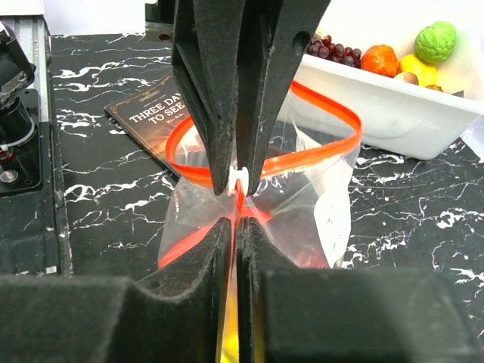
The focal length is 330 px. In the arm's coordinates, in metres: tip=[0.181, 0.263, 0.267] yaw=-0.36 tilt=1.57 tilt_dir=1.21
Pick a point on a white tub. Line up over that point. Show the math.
White tub: pixel (415, 117)
Where the gripper would land: (202, 353)
Gap right in the image ≈ 0.292 m
Gap up in the image ≈ 0.308 m
Image right, in the arm's axes = (cos(yaw), sin(yaw)) = (cos(-0.36), sin(-0.36)) = (0.936, -0.352)
Image up, in the arm's axes = (-sin(yaw), cos(yaw)) = (0.352, 0.936)
Move = gap right × image right + gap up × image up = 0.292 × (0.936, -0.352) + 0.308 × (0.352, 0.936) = (0.382, 0.186) m
Goal = tip + move = (0.181, 0.263) + (0.382, 0.186) = (0.563, 0.449) m
Length of the move = √(0.382² + 0.186²) = 0.425 m
Lined up before moving (within 0.02 m)? 0.425 ≥ 0.02, so no
